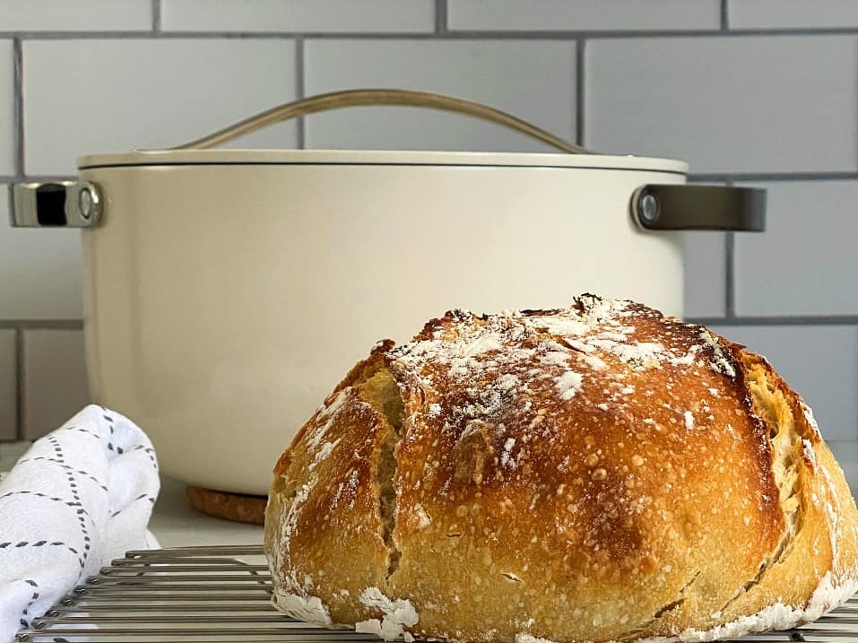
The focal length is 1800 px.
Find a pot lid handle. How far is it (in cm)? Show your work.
Pixel: (380, 99)
Opposite edges: (176, 148), (587, 151)
Span in pixels = √((587 − 176)² + (151 − 148)²) = 411 px
True span ≈ 18.9 cm
Depth = focal length × true span ÷ span in pixels = 1800 × 18.9 ÷ 411 = 82.8 cm
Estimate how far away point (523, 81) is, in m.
1.00
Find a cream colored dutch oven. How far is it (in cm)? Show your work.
Pixel: (341, 262)
Opposite edges: (88, 316), (761, 192)
Span in pixels = √((761 − 88)² + (316 − 192)²) = 684 px
True span ≈ 29.7 cm
Depth = focal length × true span ÷ span in pixels = 1800 × 29.7 ÷ 684 = 78.2 cm
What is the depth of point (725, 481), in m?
0.60
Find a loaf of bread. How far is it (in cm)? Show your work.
Pixel: (563, 490)
Opposite edges: (270, 494), (848, 490)
Span in pixels = √((848 − 270)² + (494 − 490)²) = 578 px
True span ≈ 19.5 cm
Depth = focal length × true span ÷ span in pixels = 1800 × 19.5 ÷ 578 = 60.7 cm
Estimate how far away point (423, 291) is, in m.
0.77
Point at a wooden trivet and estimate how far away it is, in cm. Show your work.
Pixel: (228, 505)
Opposite edges: (187, 496), (265, 512)
Span in pixels = √((265 − 187)² + (512 − 496)²) = 80 px
True span ≈ 3.7 cm
Depth = focal length × true span ÷ span in pixels = 1800 × 3.7 ÷ 80 = 83.2 cm
